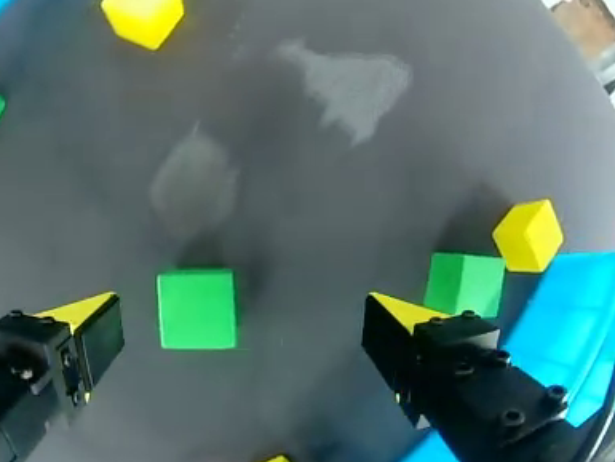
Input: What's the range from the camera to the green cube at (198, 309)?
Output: 0.118 meters
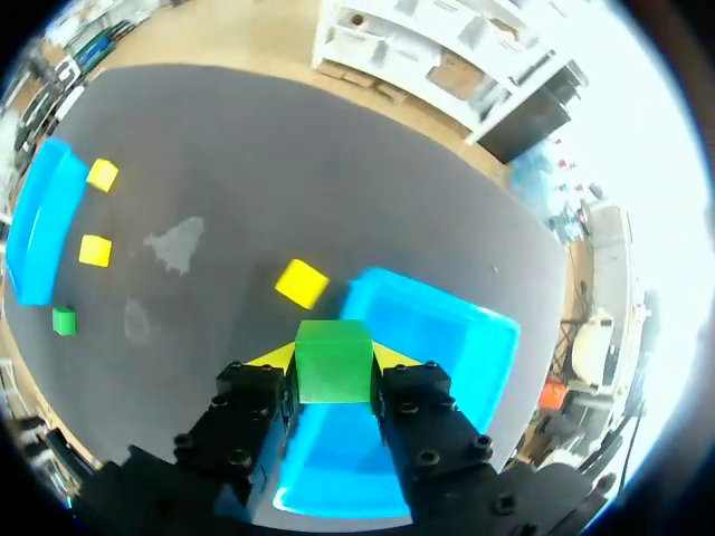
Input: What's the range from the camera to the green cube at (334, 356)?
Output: 0.094 meters
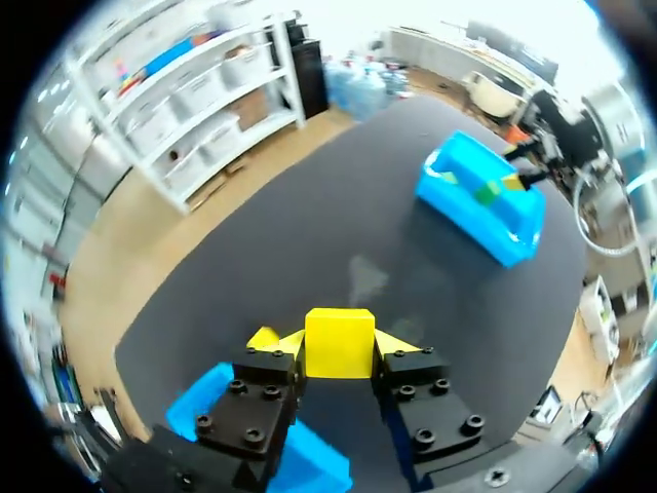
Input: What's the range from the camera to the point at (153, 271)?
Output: 1.121 meters
